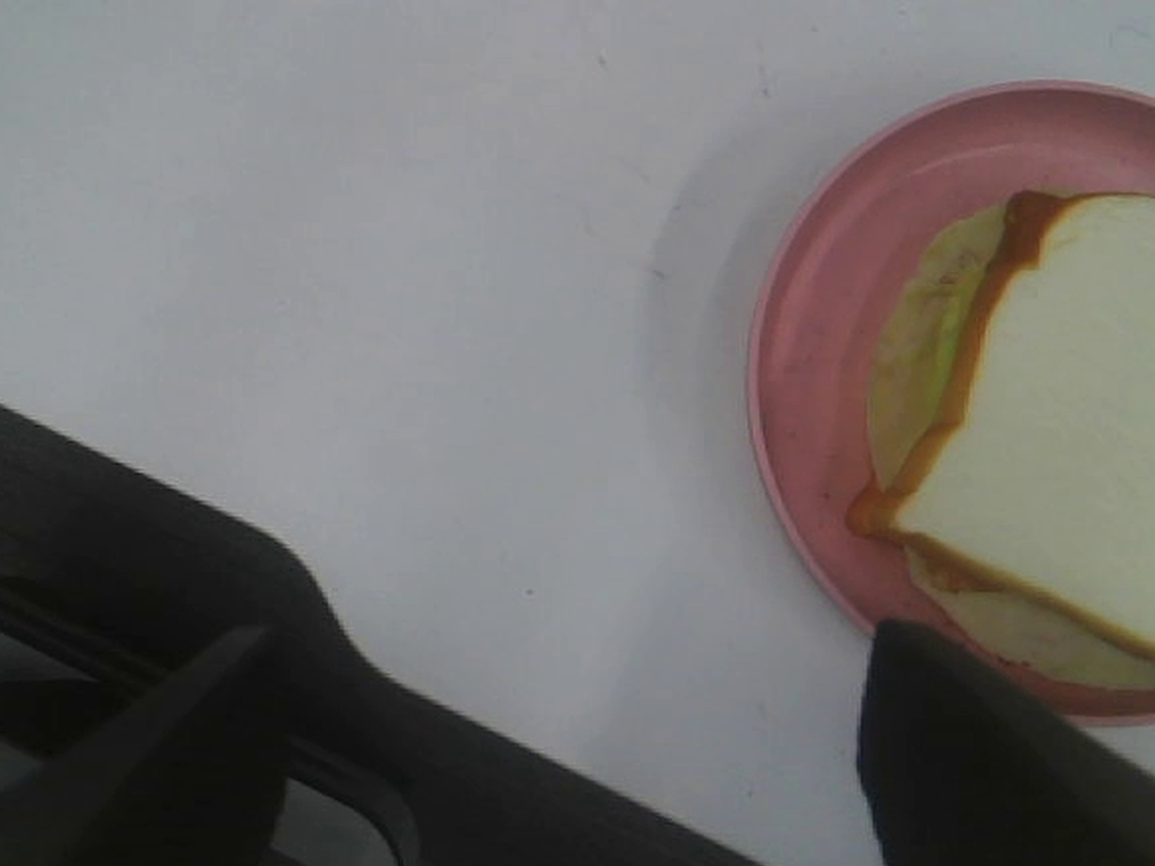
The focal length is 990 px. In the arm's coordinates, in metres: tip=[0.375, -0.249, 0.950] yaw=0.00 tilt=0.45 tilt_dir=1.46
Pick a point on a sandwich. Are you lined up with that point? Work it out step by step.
Sandwich: at (1094, 418)
Going straight down, the gripper lands at: (526, 585)
Offset right in the picture: about 0.162 m
Offset up in the picture: about 0.053 m
Picture right, in the arm's axes = (cos(yaw), sin(yaw)) = (cos(0.00), sin(0.00)) = (1.000, 0.000)
Picture up, in the arm's axes = (-sin(yaw), cos(yaw)) = (0.000, 1.000)
Move = offset right * picture right + offset up * picture up = 0.162 * (1.000, 0.000) + 0.053 * (0.000, 1.000) = (0.162, 0.053) m
New position = tip + move = (0.375, -0.249) + (0.162, 0.053) = (0.537, -0.196) m
Length of the move = sqrt(0.162^2 + 0.053^2) = 0.170 m
Lined up (within 0.02 m)? 0.170 >= 0.02, so no
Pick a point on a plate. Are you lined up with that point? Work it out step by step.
Plate: at (816, 380)
Going straight down, the gripper lands at: (526, 585)
Offset right in the picture: about 0.097 m
Offset up in the picture: about 0.070 m
Picture right, in the arm's axes = (cos(yaw), sin(yaw)) = (cos(0.00), sin(0.00)) = (1.000, 0.000)
Picture up, in the arm's axes = (-sin(yaw), cos(yaw)) = (0.000, 1.000)
Move = offset right * picture right + offset up * picture up = 0.097 * (1.000, 0.000) + 0.070 * (0.000, 1.000) = (0.097, 0.070) m
New position = tip + move = (0.375, -0.249) + (0.097, 0.070) = (0.472, -0.179) m
Length of the move = sqrt(0.097^2 + 0.070^2) = 0.120 m
Lined up (within 0.02 m)? 0.120 >= 0.02, so no
